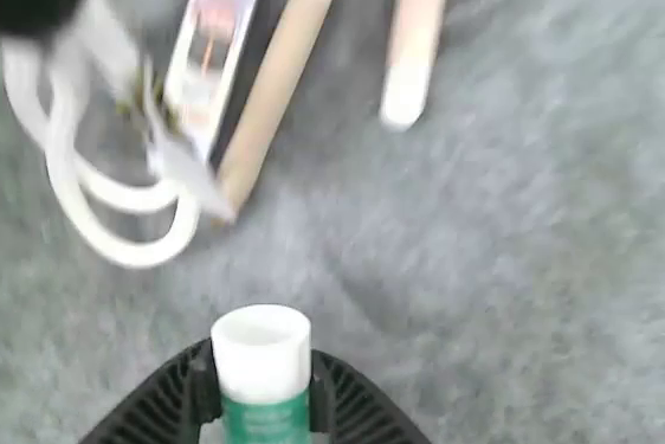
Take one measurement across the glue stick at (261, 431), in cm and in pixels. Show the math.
Real span ≈ 1.9 cm
Edge pixels: (225, 433), (309, 430)
Apparent span = √((309 - 225)² + (433 - 430)²) = 84 px
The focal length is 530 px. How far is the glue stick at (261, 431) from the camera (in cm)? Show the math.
Distance from the camera = focal length · real span / apparent span = 530 · 1.9 / 84 = 12.0 cm
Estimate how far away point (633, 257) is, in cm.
16.3
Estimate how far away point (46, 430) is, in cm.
16.0
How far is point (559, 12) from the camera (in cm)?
15.7
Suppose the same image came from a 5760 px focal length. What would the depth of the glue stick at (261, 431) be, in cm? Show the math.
Distance from the camera = focal length · real span / apparent span = 5760 · 1.9 / 84 = 130.3 cm
